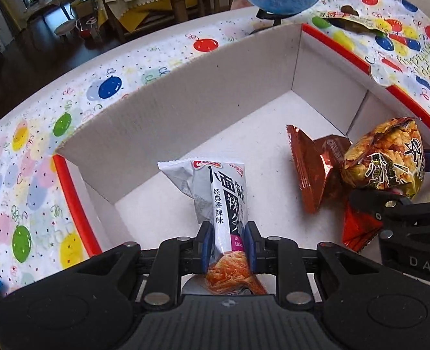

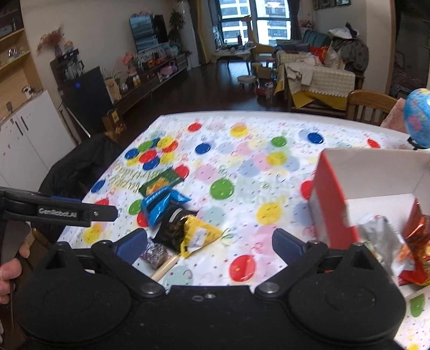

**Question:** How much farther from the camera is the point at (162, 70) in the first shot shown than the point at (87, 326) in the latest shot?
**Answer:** 31.7 cm

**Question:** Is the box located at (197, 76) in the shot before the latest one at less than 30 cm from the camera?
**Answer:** yep

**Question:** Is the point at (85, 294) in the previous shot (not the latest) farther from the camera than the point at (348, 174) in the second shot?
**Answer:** nope

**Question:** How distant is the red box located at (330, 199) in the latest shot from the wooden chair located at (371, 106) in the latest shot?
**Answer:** around 76.1 cm

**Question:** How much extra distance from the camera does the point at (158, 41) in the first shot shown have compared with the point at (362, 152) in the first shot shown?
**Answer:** around 26.0 cm

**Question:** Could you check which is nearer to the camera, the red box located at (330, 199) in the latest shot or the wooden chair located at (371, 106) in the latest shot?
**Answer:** the red box

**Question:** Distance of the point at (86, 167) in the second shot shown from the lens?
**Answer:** around 54.3 cm

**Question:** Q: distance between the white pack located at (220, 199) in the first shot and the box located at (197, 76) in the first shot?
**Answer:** around 12.4 cm

